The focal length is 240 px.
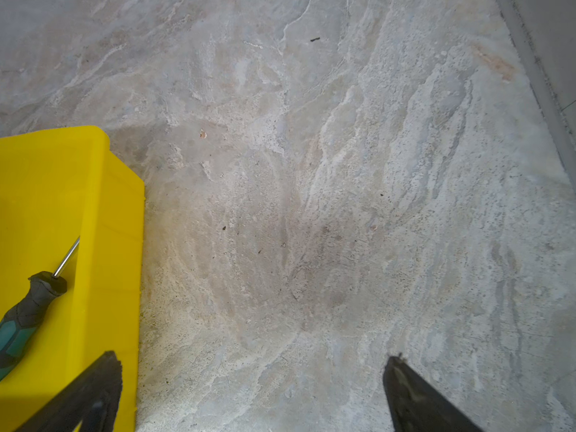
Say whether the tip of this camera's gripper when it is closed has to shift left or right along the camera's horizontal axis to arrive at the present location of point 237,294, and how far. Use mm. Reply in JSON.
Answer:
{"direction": "left", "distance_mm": 35}

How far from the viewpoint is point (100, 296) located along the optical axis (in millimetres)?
163

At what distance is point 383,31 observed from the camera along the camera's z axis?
29.5 centimetres

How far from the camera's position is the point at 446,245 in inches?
8.77

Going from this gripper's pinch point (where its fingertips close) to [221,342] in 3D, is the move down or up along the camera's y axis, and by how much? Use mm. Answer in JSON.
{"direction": "down", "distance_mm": 48}

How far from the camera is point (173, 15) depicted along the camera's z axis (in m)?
0.320

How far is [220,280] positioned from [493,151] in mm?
276

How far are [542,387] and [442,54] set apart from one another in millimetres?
292

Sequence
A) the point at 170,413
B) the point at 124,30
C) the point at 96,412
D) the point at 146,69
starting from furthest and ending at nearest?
the point at 124,30 > the point at 146,69 > the point at 170,413 > the point at 96,412

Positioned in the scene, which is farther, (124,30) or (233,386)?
(124,30)

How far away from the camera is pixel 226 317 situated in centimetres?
20.6

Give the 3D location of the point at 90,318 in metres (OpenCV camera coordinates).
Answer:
(-0.138, 0.067, 0.153)

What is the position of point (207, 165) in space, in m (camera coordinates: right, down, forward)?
(-0.086, -0.049, 0.251)

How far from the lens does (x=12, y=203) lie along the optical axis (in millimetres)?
231

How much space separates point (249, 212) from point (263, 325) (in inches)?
3.83

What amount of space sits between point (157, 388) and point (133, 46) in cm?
37.6

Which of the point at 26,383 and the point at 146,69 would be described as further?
the point at 146,69

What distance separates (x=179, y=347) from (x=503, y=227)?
294mm

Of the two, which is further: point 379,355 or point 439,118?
point 439,118

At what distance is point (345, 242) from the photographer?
0.737 ft

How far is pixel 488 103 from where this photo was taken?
10.37 inches

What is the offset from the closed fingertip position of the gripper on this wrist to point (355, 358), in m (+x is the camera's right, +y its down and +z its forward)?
(0.064, 0.053, 0.106)

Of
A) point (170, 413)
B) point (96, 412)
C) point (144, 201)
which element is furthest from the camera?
point (144, 201)

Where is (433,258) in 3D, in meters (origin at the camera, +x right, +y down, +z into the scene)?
(0.123, 0.035, 0.220)

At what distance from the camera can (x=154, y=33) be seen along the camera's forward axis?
311mm

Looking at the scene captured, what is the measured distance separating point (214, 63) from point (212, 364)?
0.305m

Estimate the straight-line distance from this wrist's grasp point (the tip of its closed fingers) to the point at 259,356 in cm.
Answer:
12.0
